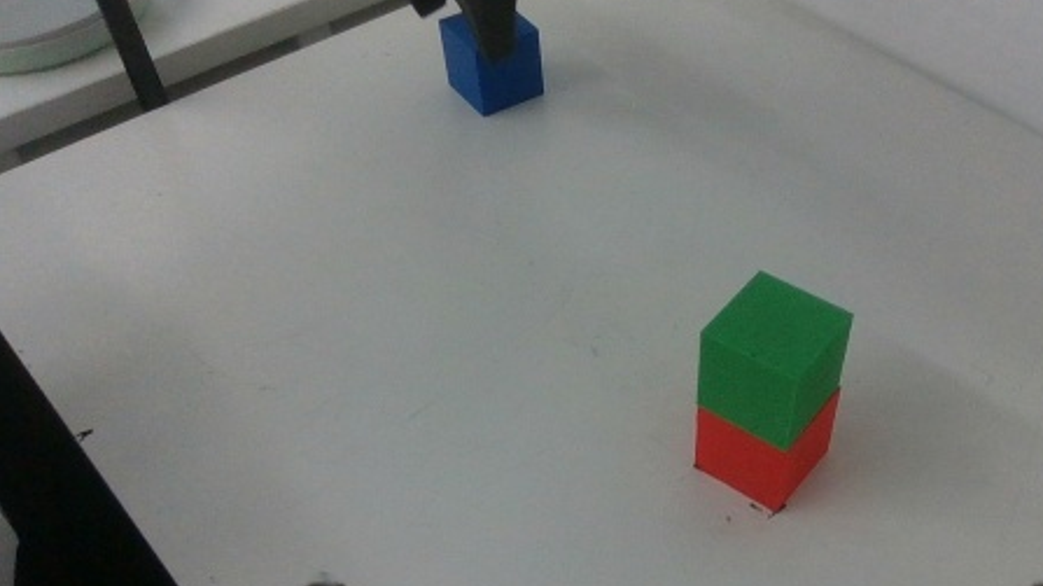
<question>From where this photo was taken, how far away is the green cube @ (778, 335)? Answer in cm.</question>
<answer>Relative to the camera, the green cube @ (778, 335) sits at a depth of 46.2 cm.</answer>
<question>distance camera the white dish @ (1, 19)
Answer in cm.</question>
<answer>From the lens, the white dish @ (1, 19) is about 80.2 cm away.</answer>
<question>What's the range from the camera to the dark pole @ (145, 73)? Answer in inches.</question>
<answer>The depth of the dark pole @ (145, 73) is 28.9 in.</answer>
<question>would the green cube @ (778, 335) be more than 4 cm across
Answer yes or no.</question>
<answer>Yes.</answer>
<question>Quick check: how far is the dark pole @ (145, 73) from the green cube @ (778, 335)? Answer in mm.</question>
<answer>The vector from the dark pole @ (145, 73) to the green cube @ (778, 335) has a length of 518 mm.</answer>
